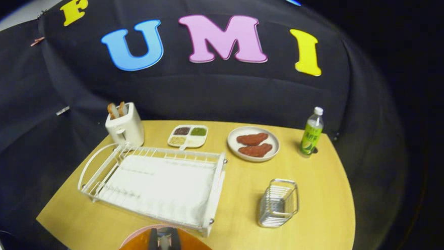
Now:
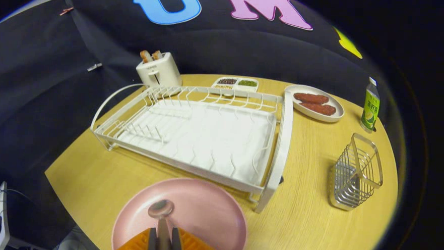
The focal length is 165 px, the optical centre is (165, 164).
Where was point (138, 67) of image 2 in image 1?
[107, 125]
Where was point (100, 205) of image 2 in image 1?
[98, 246]
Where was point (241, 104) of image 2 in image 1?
[191, 160]
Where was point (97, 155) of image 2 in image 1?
[83, 206]
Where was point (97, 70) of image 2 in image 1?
[65, 114]
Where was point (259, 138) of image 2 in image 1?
[205, 188]
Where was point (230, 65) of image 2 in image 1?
[185, 110]
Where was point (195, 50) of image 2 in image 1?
[156, 97]
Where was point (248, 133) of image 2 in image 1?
[197, 184]
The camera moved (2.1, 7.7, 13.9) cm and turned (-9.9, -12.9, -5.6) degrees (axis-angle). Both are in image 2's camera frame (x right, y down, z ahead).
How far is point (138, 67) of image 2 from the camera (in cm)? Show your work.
In image 1: (107, 125)
Lens distortion: too large to triangulate
Depth by eye ≈ 45.1 cm
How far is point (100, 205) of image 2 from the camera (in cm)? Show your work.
In image 1: (98, 246)
Lens distortion: too large to triangulate
Depth by eye ≈ 31.7 cm
